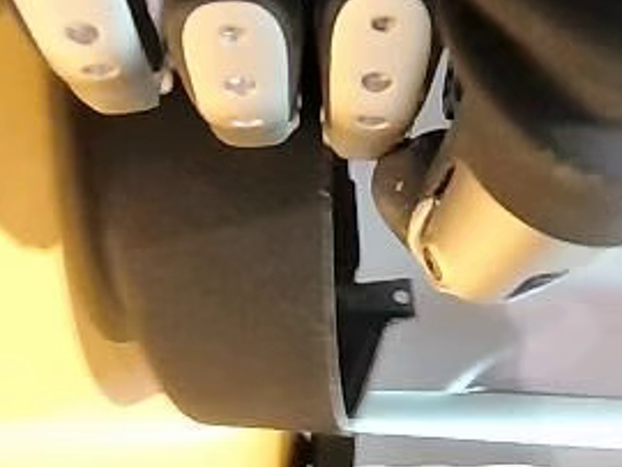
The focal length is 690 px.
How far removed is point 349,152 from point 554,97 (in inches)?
2.47

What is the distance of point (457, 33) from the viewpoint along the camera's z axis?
0.071 meters

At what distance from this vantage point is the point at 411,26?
0.335ft

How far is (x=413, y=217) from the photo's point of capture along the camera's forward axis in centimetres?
11.7

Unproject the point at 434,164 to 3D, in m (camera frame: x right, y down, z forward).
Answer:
(0.019, -0.011, 0.108)

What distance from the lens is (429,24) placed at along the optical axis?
10.2 centimetres

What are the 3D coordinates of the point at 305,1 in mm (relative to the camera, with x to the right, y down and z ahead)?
(-1, -41, 120)

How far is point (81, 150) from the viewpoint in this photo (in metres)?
0.155

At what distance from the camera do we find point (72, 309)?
15.4 cm

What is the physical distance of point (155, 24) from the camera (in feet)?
0.389

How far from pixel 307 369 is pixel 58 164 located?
0.241ft

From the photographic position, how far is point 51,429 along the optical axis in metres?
0.146

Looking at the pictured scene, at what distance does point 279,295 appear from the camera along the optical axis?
15.7 cm

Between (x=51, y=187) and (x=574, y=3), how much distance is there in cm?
12.1

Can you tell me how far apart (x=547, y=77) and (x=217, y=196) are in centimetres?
9.7

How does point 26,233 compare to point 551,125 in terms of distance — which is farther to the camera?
point 26,233

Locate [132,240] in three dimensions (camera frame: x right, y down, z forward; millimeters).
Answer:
(-40, 1, 156)

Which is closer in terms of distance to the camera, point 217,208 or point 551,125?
point 551,125

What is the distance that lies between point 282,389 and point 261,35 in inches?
3.81

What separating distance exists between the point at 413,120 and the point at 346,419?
0.107 m
